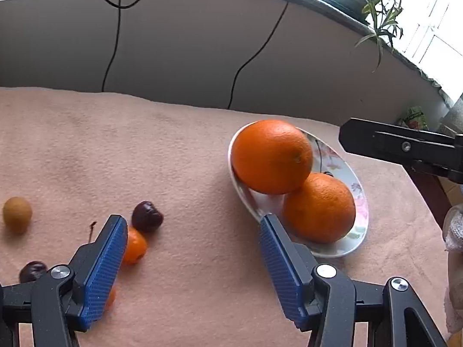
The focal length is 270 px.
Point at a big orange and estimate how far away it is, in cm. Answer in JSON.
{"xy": [271, 153], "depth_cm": 19.2}
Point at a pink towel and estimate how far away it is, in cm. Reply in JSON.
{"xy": [194, 342], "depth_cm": 14.6}
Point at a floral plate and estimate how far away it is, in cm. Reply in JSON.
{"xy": [326, 161], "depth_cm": 30.8}
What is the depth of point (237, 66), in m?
0.474
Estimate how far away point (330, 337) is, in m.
0.046
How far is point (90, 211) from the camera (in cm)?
19.9
